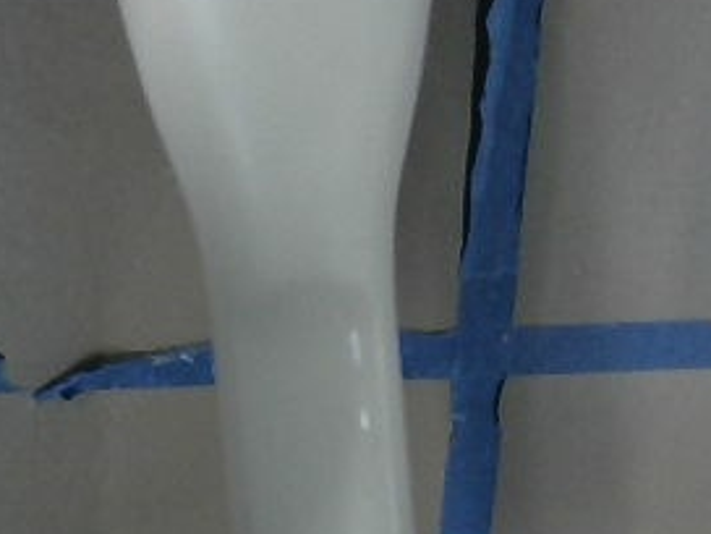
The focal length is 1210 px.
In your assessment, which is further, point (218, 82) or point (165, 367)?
point (165, 367)

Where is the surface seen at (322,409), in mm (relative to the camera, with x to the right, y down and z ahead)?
(-4, 17, 145)

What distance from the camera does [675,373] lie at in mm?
226

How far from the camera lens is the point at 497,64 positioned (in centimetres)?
19.6

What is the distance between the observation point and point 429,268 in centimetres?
20.9

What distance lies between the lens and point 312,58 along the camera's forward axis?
0.135m

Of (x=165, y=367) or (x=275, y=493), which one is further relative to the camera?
(x=165, y=367)

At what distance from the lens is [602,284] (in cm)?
21.6

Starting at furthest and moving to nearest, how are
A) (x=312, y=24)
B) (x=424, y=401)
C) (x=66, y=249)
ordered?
(x=424, y=401) → (x=66, y=249) → (x=312, y=24)

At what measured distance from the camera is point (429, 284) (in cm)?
21.1

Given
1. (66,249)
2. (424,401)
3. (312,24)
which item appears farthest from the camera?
(424,401)

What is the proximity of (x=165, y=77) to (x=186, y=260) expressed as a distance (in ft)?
0.222

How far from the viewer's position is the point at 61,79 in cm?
18.6

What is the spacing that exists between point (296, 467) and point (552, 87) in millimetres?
85

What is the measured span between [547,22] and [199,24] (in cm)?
7.8

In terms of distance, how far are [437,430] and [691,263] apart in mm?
54

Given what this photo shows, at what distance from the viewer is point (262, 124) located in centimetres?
13.7

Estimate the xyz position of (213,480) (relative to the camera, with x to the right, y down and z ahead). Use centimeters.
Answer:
(-2.6, 3.9, 22.1)

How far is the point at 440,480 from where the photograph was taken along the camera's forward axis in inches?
8.97

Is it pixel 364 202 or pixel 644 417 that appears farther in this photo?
pixel 644 417

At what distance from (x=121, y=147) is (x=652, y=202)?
3.56 inches

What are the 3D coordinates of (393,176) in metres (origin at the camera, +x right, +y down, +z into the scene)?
(0.004, -0.011, 0.146)

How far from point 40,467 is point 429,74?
0.320ft
